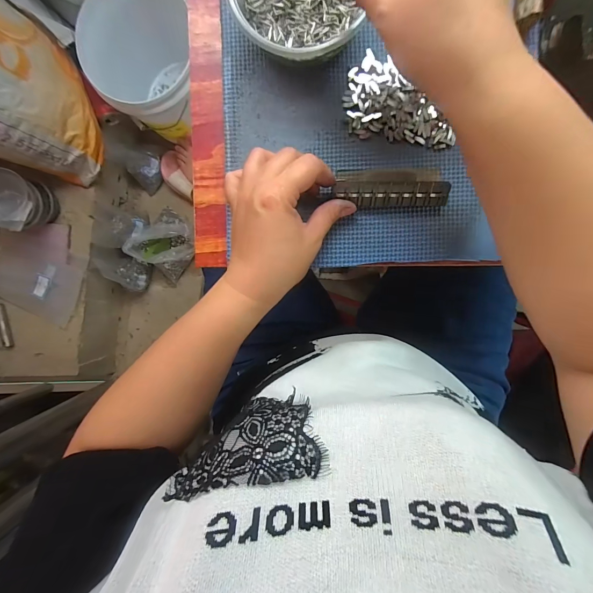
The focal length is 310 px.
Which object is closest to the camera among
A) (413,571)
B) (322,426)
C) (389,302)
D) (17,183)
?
(413,571)

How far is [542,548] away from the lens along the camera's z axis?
135 mm

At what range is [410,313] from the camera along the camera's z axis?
463mm

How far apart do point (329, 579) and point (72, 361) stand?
0.952 meters

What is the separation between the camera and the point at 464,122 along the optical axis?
182mm

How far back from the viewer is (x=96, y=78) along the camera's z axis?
73.3 centimetres

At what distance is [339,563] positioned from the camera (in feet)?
0.490

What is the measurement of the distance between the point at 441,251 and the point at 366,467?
19.9 cm

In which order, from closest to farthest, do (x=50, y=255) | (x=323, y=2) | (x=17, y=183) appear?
1. (x=323, y=2)
2. (x=17, y=183)
3. (x=50, y=255)

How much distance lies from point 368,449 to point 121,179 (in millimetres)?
1017

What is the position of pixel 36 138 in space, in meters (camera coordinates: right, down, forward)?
(-0.545, -0.332, 0.645)

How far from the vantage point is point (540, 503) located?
0.149 m

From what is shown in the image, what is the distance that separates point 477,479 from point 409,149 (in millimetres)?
255

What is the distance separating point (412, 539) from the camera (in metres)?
0.156

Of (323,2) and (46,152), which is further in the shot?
(46,152)

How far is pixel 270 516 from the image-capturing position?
163mm

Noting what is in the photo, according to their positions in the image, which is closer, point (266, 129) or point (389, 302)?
point (266, 129)

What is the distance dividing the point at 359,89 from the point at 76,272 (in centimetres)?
86.6

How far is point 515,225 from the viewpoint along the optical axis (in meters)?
0.209

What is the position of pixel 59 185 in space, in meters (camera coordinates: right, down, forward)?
(-0.624, -0.294, 0.812)

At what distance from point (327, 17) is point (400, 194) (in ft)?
0.490

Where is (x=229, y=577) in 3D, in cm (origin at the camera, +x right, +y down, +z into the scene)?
(-3.1, 13.3, 14.4)

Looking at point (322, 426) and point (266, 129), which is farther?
point (266, 129)
